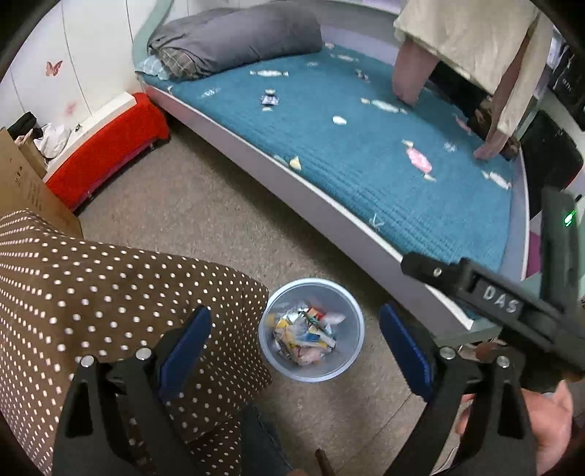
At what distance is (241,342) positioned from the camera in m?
0.232

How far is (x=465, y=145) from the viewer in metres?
0.608

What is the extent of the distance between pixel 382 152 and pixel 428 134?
10.72 inches

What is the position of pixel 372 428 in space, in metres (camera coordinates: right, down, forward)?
(0.282, 0.665, 0.572)

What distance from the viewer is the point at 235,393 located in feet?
0.546

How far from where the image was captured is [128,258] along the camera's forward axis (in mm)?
138

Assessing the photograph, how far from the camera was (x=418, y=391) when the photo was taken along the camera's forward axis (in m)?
0.061

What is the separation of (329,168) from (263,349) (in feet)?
1.421

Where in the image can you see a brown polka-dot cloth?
[91,286]

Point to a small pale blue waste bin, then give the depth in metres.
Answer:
(340, 366), 0.461 metres

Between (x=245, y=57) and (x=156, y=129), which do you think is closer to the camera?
(x=245, y=57)

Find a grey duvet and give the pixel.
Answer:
[234,37]

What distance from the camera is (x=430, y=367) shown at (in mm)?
61

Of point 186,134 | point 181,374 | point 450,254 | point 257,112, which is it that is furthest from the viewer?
point 186,134

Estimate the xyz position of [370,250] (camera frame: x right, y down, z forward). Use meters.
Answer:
(0.169, 0.014, 0.476)

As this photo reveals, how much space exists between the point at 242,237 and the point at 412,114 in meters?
0.838

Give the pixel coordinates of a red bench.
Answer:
(106, 150)

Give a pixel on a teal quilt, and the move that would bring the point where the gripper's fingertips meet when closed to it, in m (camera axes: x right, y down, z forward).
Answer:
(366, 147), offset (0.191, -0.291, 0.403)

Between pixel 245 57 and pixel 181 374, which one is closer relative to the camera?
pixel 181 374

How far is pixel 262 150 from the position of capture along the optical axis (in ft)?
1.773

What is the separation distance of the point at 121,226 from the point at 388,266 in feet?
3.794

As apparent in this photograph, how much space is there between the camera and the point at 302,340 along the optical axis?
65.9 cm
